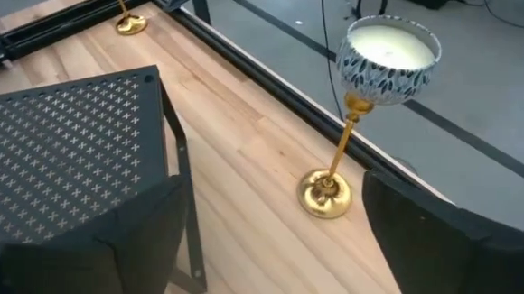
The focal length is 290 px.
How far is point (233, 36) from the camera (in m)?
1.97
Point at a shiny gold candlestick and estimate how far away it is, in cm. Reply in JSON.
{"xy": [131, 24], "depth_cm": 59.9}
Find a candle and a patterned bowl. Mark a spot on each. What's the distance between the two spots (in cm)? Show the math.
Candle: at (386, 44), depth ≈ 18.8 cm
Patterned bowl: at (382, 85), depth ≈ 17.7 cm
Difference in the image plane ≈ 2.9 cm
Depth difference = 18.8 - 17.7 = 1.1 cm
Total distance = √(difference in the image plane² + depth difference²) = √(2.9² + 1.1²) = 3.1 cm
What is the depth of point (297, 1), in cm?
219.5
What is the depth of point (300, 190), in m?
0.37
